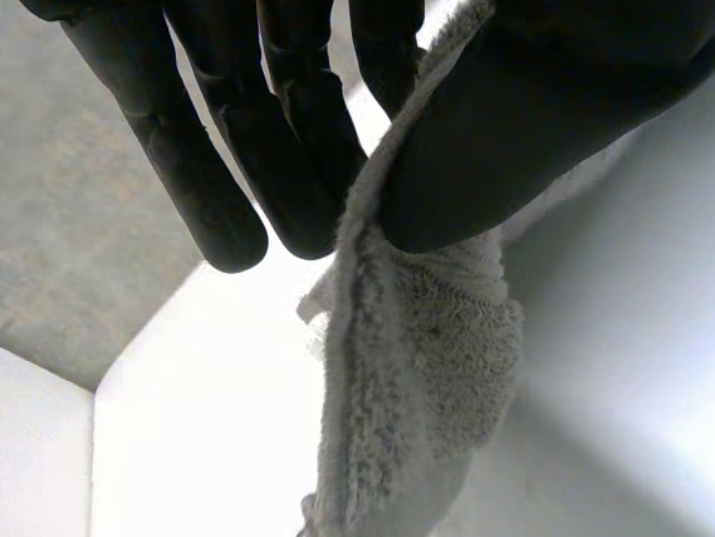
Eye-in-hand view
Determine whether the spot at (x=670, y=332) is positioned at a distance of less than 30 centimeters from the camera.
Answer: Yes.
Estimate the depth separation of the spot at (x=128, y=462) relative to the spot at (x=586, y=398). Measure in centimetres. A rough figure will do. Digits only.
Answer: 28
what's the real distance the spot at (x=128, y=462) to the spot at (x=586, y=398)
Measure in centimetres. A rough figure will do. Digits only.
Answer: 46
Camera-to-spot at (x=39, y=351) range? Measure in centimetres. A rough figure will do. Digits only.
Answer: 67
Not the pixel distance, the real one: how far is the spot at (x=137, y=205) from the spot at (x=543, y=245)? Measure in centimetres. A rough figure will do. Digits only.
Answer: 56
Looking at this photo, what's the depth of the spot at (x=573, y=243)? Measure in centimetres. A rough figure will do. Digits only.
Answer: 27
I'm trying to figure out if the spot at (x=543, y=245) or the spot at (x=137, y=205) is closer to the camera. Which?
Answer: spot at (x=543, y=245)
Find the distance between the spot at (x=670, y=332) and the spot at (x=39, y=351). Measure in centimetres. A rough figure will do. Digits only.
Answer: 73
